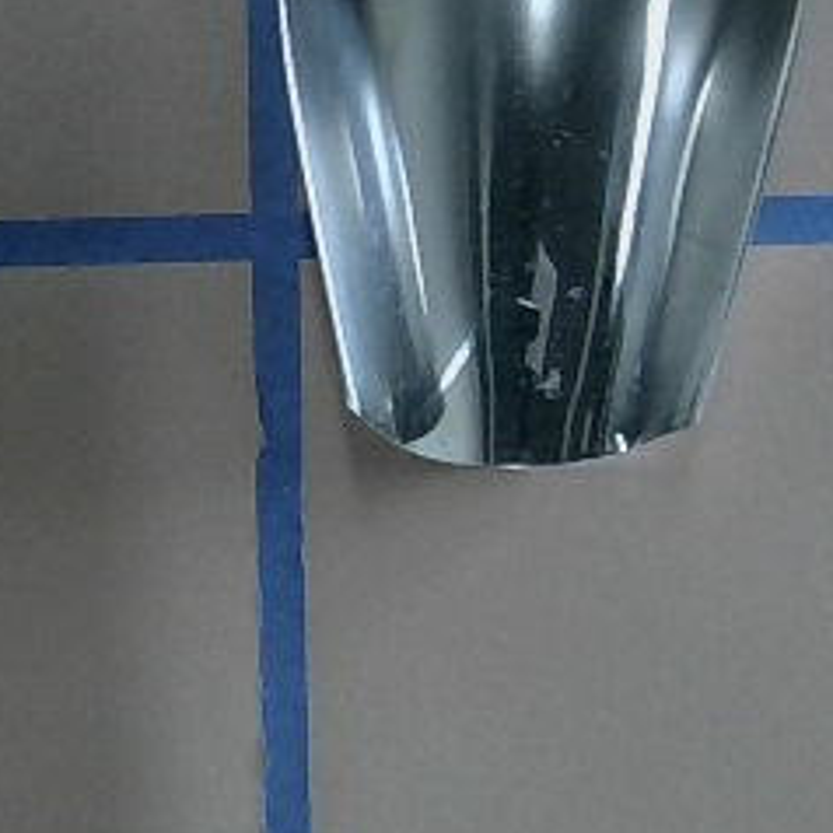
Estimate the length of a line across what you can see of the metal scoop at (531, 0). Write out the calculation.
Physical span ≈ 9.6 cm
Opposite edges: (281, 0), (796, 0)
Span in pixels = 796 − 281 = 515 px
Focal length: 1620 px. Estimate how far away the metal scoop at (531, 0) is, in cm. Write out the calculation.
Distance = focal length × physical span / span in pixels = 1620 × 9.6 / 515 = 30.2 cm
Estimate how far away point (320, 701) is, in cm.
34.2
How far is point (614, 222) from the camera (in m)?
0.313
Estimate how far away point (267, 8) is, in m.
0.341
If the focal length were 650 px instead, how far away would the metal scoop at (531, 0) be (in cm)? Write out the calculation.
Distance = focal length × physical span / span in pixels = 650 × 9.6 / 515 = 12.1 cm
